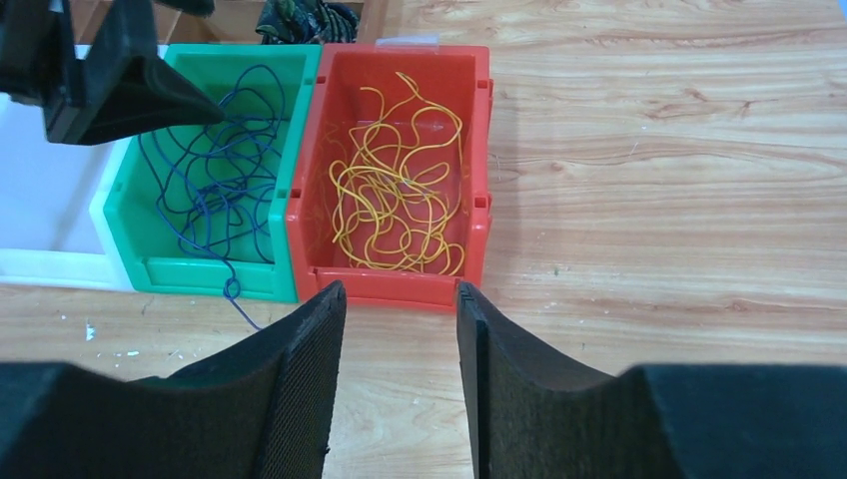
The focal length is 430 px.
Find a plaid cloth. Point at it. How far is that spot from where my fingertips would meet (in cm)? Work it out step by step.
Where the fingertips would meet: pixel (402, 293), depth ≈ 14.9 cm
Plaid cloth: pixel (295, 20), depth ≈ 34.4 cm
Ahead = object depth - fingertip depth = 34.4 - 14.9 = 19.5 cm
Right of the fingertips ≈ -9.4 cm
Down from the fingertips ≈ -19.4 cm
Total distance = √(ahead² + right² + down²) = √(19.5² + (-9.4)² + (-19.4)²) = 29.1 cm
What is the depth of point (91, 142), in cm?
21.5
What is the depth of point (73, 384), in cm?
3.4
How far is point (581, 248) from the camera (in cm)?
31.9
